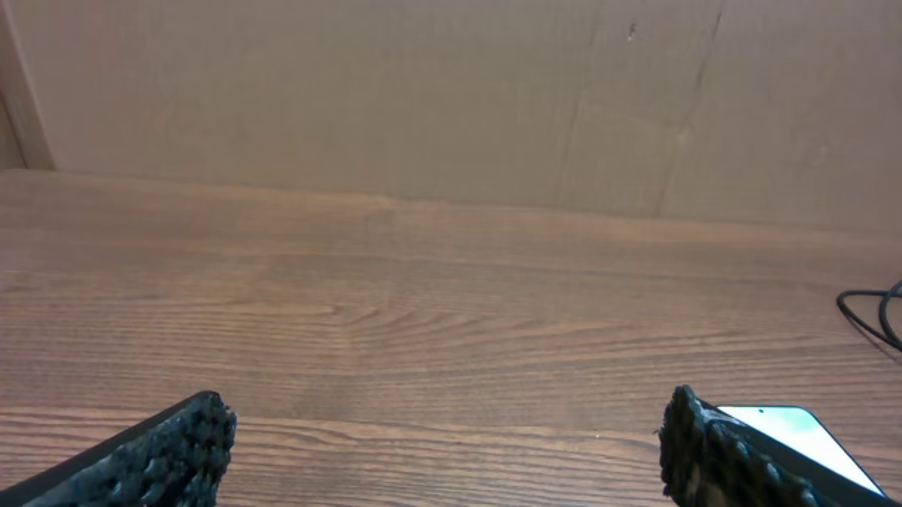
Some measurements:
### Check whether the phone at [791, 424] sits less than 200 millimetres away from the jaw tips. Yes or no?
no

